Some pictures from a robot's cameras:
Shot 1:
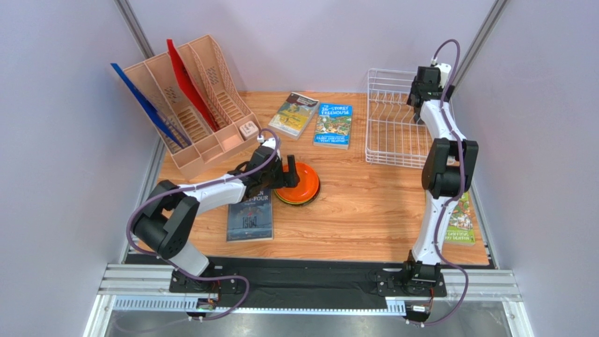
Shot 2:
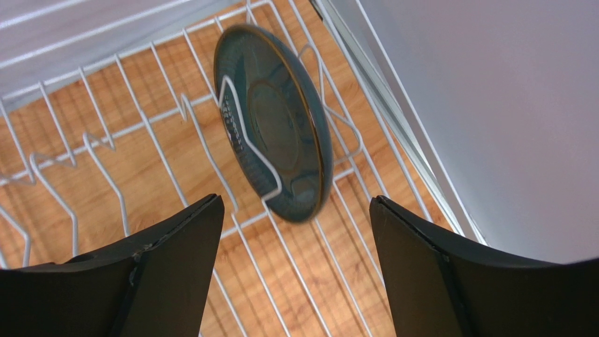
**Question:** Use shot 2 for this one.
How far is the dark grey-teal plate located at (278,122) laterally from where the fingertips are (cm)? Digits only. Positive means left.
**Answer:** 1.1

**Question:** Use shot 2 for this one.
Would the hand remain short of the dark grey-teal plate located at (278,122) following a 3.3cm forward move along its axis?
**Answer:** Yes.

